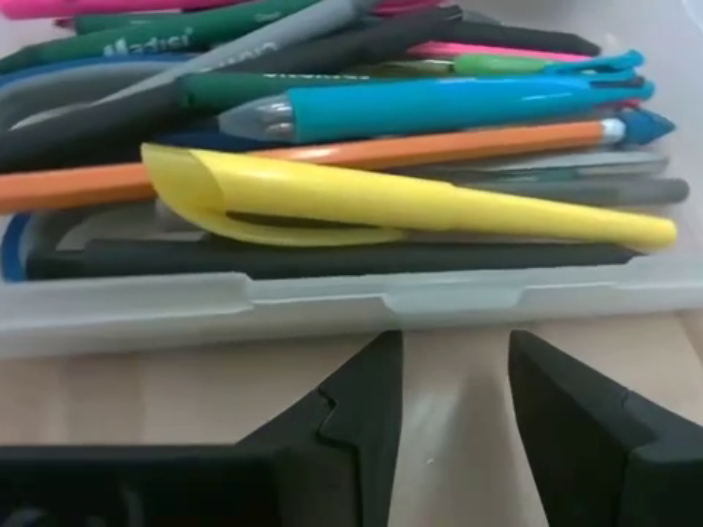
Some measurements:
The gap from the gripper tips to the orange pencil at pixel (69,188) is around 4 in.
The blue pen at pixel (434,104) sits 5 in from the camera.
Expressed in the hand's own frame, the displacement to the yellow marker at pixel (210,183) is 2 in to the left, 1 in up and 0 in forward.
Lining the jaws up with the blue pen at pixel (434,104) requires a translation of 0 in to the left and 2 in up.
